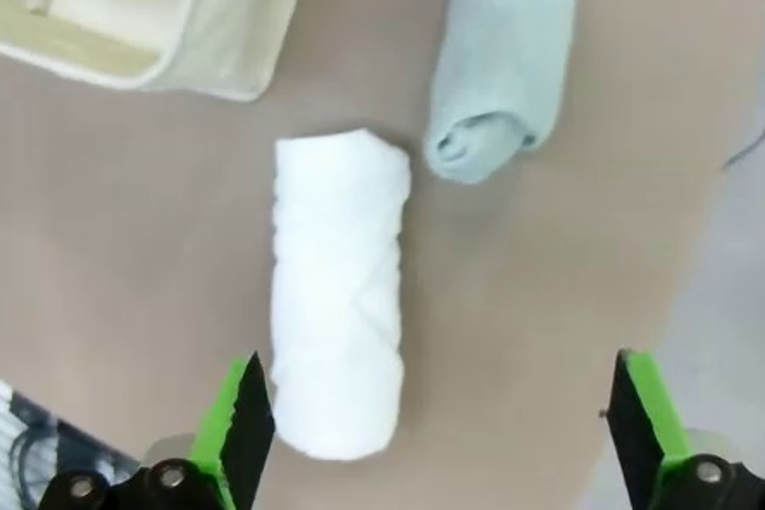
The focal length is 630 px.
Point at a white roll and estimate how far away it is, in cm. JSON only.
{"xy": [343, 185], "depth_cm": 35.3}
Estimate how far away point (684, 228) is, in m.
0.415
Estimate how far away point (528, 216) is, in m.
0.424
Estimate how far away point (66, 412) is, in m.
0.486
